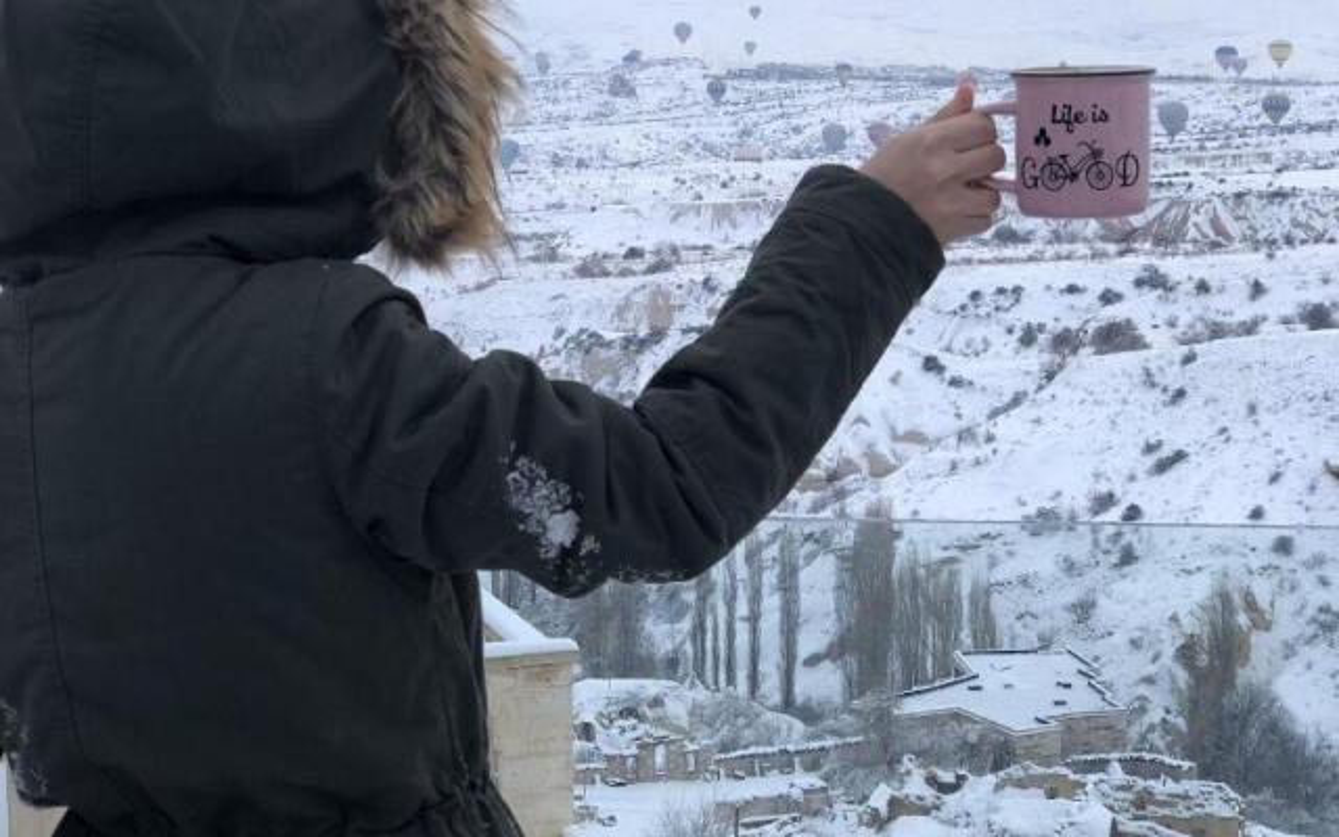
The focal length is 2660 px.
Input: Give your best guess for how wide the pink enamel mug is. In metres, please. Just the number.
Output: 0.10
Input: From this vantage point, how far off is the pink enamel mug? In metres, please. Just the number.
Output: 1.71
